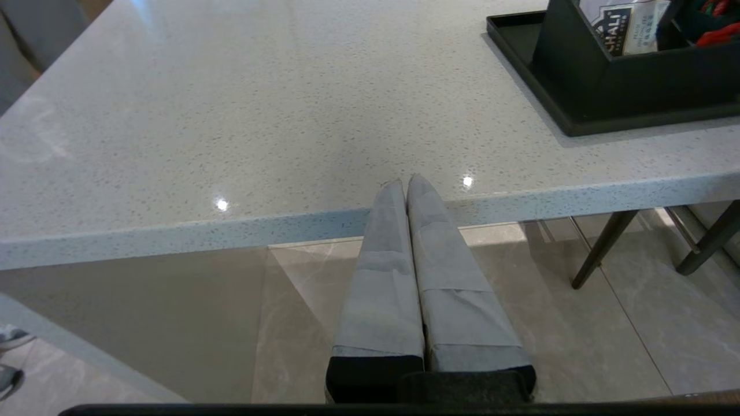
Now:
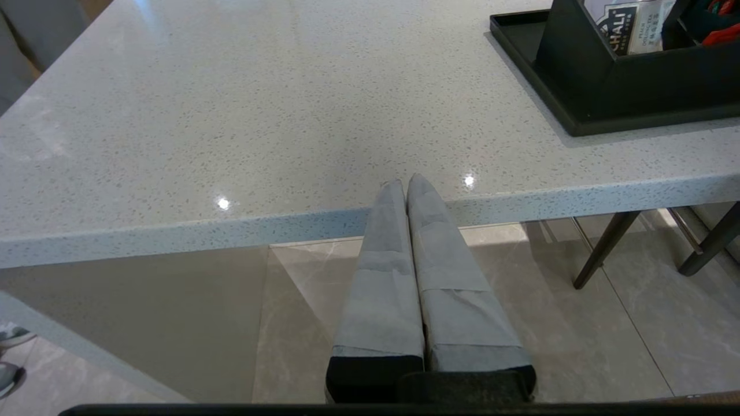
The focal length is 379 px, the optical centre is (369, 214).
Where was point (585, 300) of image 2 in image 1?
[583, 300]
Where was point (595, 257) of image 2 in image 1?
[593, 257]
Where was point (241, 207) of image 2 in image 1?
[240, 208]
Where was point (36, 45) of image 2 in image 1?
[35, 47]
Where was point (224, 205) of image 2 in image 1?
[222, 206]
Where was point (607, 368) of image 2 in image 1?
[606, 367]
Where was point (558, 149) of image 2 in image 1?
[554, 149]
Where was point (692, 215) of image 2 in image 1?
[689, 215]
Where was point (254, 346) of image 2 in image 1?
[253, 348]
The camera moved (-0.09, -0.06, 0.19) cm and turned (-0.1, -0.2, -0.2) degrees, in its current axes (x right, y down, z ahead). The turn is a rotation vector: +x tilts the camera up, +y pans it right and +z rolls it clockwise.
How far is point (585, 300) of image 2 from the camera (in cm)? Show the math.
In image 1: (583, 300)
Lens distortion: small
Without the rotation = (583, 300) rotated by (0.1, 0.2, 0.2) degrees = (584, 300)
Shift in x = 584 - 585 = -1 px, too small to triangulate
Estimated depth ≈ 117.8 cm
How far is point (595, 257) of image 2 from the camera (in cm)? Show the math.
In image 1: (593, 257)
Lens distortion: small
Without the rotation = (593, 257) rotated by (0.1, 0.2, 0.2) degrees = (595, 257)
Shift in x = 595 - 595 = 0 px, too small to triangulate
Estimated depth ≈ 111.7 cm
